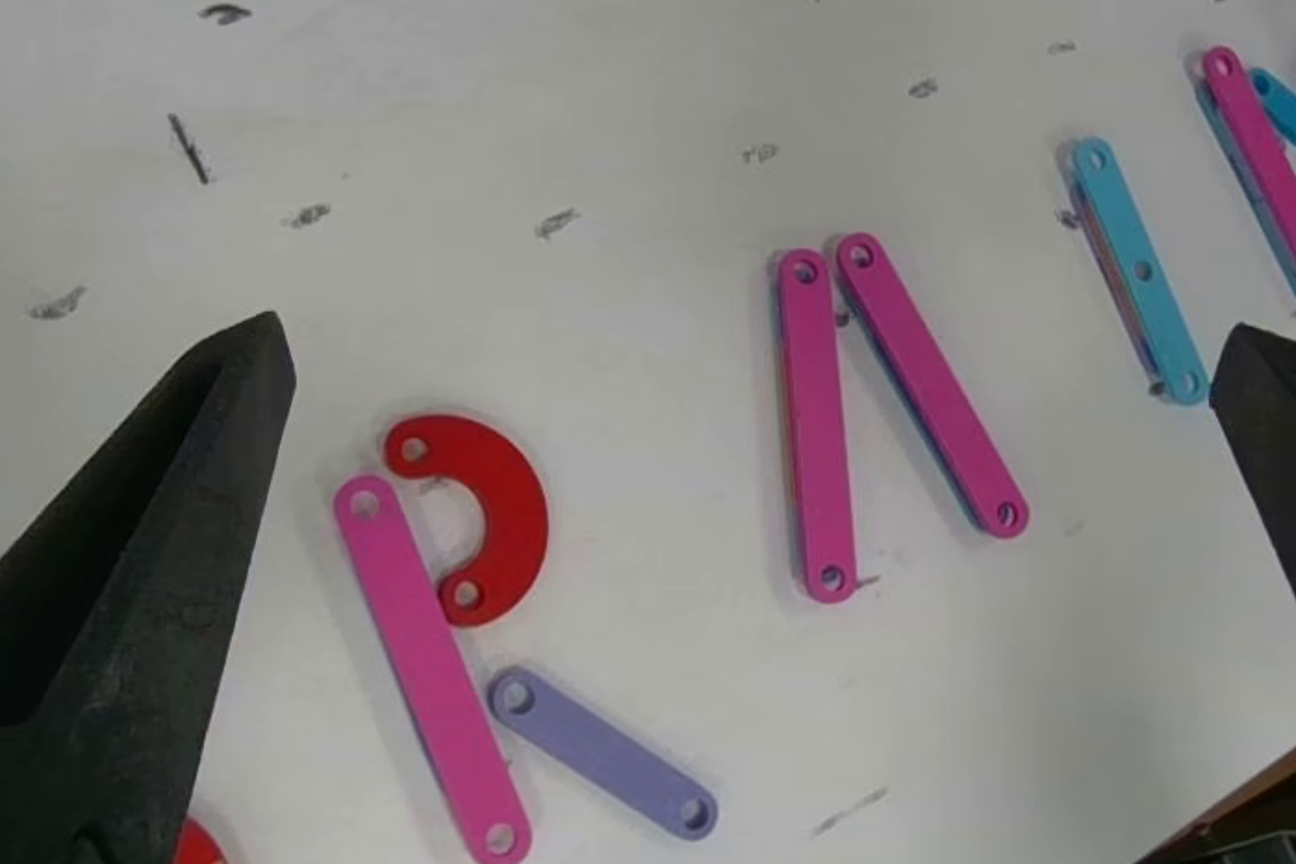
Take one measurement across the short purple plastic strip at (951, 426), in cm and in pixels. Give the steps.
Real span ~ 13.1 cm
Edge pixels: (846, 238), (1013, 537)
Span in the image = sqrt((1013 - 846)**2 + (537 - 238)**2) = 342 px
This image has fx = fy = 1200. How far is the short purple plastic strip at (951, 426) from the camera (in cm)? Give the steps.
Distance = focal length * real span / span in the image = 1200 * 13.1 / 342 = 46.0 cm
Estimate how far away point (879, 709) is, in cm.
43.4
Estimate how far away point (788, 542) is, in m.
0.434
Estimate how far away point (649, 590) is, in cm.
41.3
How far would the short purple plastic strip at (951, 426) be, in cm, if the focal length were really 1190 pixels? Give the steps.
Distance = focal length * real span / span in the image = 1190 * 13.1 / 342 = 45.6 cm
